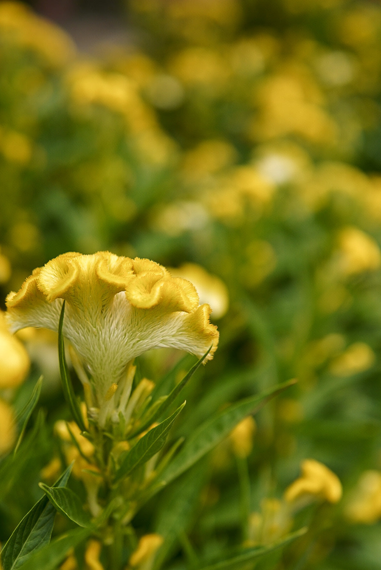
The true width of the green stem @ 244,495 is 0.5 cm.
